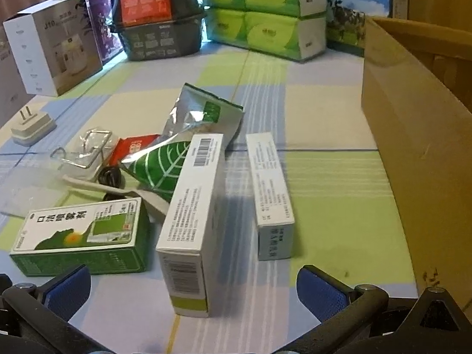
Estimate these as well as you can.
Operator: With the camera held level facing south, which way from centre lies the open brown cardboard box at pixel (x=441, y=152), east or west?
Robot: West
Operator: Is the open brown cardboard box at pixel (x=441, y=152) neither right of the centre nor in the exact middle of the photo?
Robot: No
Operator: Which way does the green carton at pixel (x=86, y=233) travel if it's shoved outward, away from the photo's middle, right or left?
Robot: Left
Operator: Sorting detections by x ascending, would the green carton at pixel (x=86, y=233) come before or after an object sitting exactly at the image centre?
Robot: Before
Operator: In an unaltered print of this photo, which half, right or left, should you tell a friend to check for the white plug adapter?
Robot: Left
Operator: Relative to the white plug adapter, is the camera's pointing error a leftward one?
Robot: No
